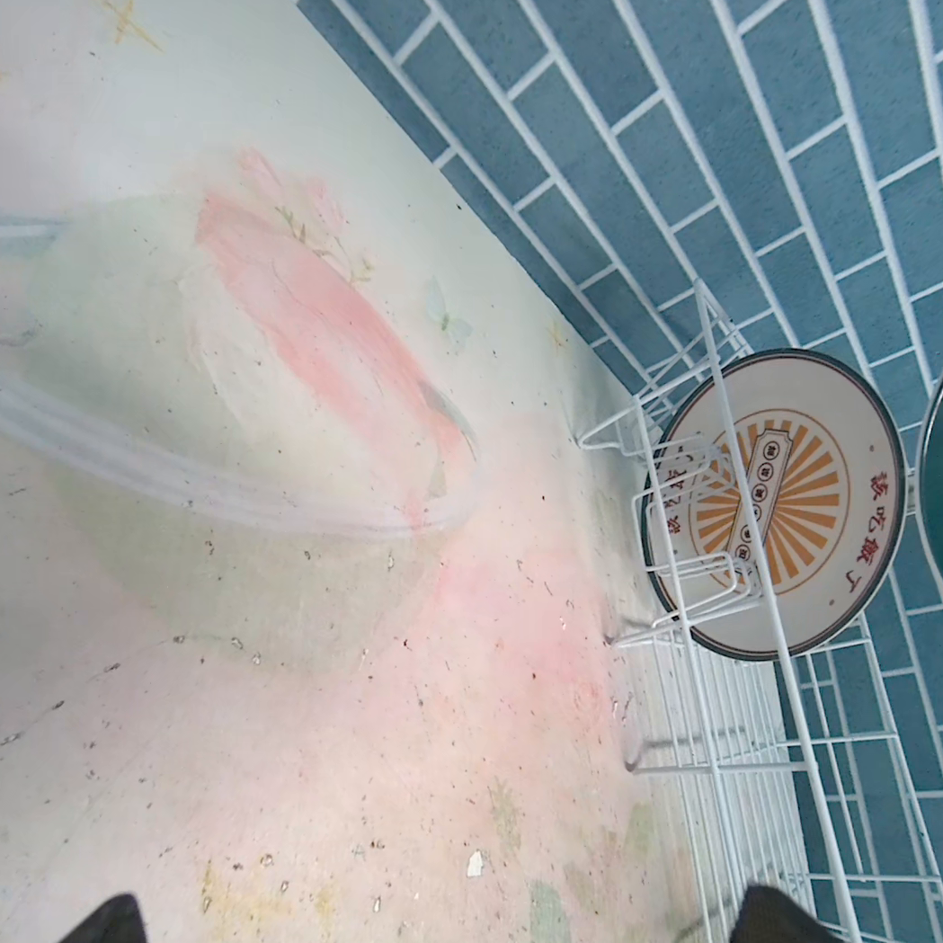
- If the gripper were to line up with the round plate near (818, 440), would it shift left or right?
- right
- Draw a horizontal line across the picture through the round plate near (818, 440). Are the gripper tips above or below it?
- below
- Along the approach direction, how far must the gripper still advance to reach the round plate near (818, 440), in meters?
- ~0.304 m
